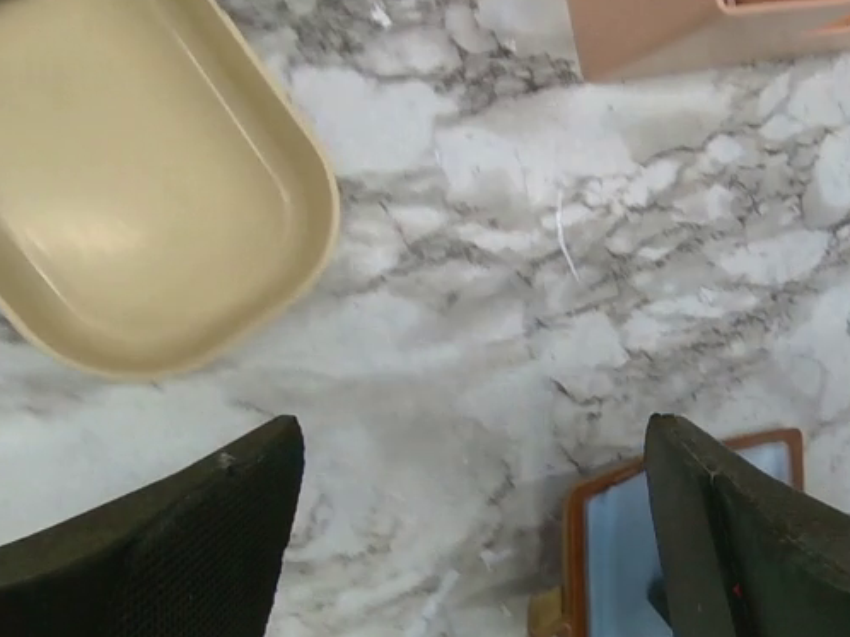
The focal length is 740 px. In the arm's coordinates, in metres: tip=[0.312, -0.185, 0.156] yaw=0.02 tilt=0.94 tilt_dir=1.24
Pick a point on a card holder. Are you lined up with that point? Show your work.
Card holder: at (625, 578)
Spot straight below the gripper: (322, 384)
Gap right in the image ≈ 0.121 m
Gap up in the image ≈ -0.084 m
Image right, in the arm's axes = (cos(yaw), sin(yaw)) = (cos(0.02), sin(0.02)) = (1.000, 0.020)
Image up, in the arm's axes = (-sin(yaw), cos(yaw)) = (-0.020, 1.000)
Move = gap right × image right + gap up × image up = 0.121 × (1.000, 0.020) + (-0.084) × (-0.020, 1.000) = (0.123, -0.082) m
Goal = tip + move = (0.312, -0.185) + (0.123, -0.082) = (0.435, -0.267) m
Distance to move = √(0.123² + (-0.082)²) = 0.148 m
Lined up (within 0.02 m)? 0.148 ≥ 0.02, so no
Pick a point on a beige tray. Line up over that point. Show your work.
Beige tray: at (104, 193)
Spot straight below the gripper: (322, 384)
Gap right in the image ≈ -0.074 m
Gap up in the image ≈ 0.066 m
Image right, in the arm's axes = (cos(yaw), sin(yaw)) = (cos(0.02), sin(0.02)) = (1.000, 0.020)
Image up, in the arm's axes = (-sin(yaw), cos(yaw)) = (-0.020, 1.000)
Move = gap right × image right + gap up × image up = -0.074 × (1.000, 0.020) + 0.066 × (-0.020, 1.000) = (-0.075, 0.065) m
Goal = tip + move = (0.312, -0.185) + (-0.075, 0.065) = (0.237, -0.120) m
Distance to move = √((-0.075)² + 0.065²) = 0.099 m
Already lined up (within 0.02 m)? 0.099 ≥ 0.02, so no
